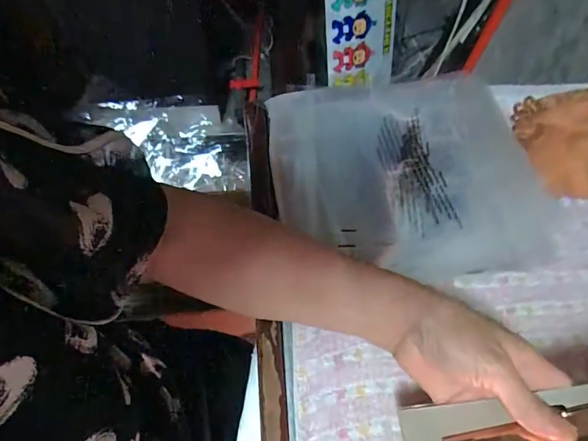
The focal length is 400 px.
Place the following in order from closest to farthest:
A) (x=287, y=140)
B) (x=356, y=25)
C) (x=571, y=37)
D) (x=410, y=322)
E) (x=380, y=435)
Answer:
1. (x=410, y=322)
2. (x=380, y=435)
3. (x=287, y=140)
4. (x=571, y=37)
5. (x=356, y=25)

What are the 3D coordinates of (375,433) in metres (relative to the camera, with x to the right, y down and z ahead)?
(0.066, 0.172, 0.321)

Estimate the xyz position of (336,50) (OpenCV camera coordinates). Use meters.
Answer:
(0.113, -0.450, 1.049)

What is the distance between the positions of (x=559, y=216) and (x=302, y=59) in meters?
1.094

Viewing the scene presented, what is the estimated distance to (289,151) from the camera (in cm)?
44.3

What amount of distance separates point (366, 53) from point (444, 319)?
3.162ft

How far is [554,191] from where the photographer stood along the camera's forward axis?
1.433ft

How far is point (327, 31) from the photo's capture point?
3.326 feet

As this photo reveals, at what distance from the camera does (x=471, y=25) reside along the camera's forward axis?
0.862m

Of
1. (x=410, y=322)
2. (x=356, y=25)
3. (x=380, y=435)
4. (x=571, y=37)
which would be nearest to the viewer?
(x=410, y=322)

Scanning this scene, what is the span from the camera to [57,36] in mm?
926

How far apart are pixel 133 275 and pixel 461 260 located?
29.7 cm

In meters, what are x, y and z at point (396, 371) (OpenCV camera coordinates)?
(0.089, 0.131, 0.344)

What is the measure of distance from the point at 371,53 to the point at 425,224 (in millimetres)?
823

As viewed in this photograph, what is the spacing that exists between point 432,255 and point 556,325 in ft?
0.428

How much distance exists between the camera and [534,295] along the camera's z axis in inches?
15.07

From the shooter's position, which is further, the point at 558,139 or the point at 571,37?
the point at 571,37

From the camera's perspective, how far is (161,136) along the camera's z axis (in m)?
1.110

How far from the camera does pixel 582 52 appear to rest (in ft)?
1.801

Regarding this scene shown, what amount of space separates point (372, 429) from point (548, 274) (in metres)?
0.231

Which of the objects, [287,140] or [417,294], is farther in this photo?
[287,140]

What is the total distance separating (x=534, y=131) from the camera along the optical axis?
475 mm

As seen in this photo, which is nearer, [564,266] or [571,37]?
[564,266]
